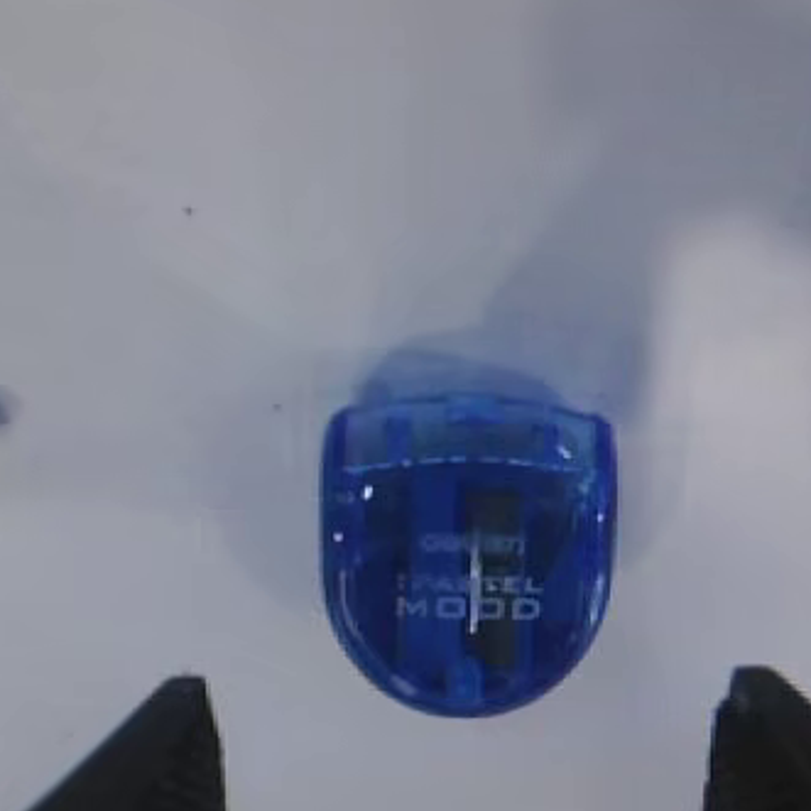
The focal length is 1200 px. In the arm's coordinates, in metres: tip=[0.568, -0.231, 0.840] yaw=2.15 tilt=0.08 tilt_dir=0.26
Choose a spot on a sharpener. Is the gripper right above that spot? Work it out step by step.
Sharpener: at (474, 557)
Where the gripper would land: (460, 564)
Gap right in the image ≈ 0.002 m
Gap up in the image ≈ 0.001 m
Image right, in the arm's axes = (cos(yaw), sin(yaw)) = (cos(2.15), sin(2.15)) = (-0.547, 0.837)
Image up, in the arm's axes = (-sin(yaw), cos(yaw)) = (-0.837, -0.547)
Move = gap right * image right + gap up * image up = 0.002 * (-0.547, 0.837) + 0.001 * (-0.837, -0.547) = (-0.002, 0.001) m
New position = tip + move = (0.568, -0.231) + (-0.002, 0.001) = (0.566, -0.230) m
Length of the move = sqrt((-0.002)^2 + 0.001^2) = 0.002 m
Lined up (within 0.02 m)? 0.002 < 0.02, so yes
